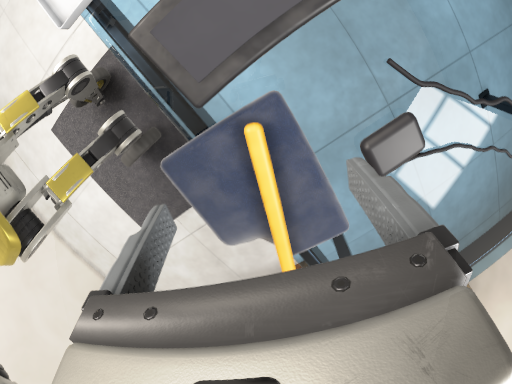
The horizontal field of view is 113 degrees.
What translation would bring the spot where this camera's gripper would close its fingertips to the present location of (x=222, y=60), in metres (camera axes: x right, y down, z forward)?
(-0.044, -0.174, 0.153)

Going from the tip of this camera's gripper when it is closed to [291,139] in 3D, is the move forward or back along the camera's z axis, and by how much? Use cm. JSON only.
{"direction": "forward", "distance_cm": 20.8}

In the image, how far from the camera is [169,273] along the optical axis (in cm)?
155.3

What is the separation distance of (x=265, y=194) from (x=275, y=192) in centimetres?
1.5

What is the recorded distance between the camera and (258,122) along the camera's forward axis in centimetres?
34.9

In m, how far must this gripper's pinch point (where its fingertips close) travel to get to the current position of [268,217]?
0.25

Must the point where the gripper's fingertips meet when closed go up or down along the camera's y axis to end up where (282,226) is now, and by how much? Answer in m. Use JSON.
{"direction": "down", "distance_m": 0.052}

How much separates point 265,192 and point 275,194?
15mm

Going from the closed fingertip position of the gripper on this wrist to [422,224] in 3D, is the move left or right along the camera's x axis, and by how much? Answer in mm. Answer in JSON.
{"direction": "right", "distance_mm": 60}

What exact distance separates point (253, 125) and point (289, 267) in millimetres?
261

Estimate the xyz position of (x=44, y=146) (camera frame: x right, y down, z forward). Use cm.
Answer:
(-120.8, -26.0, 112.0)

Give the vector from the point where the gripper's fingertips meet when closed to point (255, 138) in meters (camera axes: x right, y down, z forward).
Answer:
(-0.001, -0.073, 0.185)

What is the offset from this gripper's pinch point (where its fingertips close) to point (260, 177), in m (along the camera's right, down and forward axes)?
(0.006, -0.023, 0.213)

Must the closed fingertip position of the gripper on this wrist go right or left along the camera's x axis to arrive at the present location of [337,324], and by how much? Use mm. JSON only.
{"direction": "right", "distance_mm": 17}

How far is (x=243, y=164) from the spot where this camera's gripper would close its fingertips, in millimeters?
231

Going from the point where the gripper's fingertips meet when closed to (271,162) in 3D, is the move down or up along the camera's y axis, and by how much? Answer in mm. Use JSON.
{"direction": "up", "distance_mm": 46}

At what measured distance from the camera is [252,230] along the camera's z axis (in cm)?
43.9

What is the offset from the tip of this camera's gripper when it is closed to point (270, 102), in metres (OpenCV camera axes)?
(0.019, -0.123, 0.182)

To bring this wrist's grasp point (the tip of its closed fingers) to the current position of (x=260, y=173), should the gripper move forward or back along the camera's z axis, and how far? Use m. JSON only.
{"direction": "forward", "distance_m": 0.210}

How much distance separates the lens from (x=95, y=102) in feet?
2.86
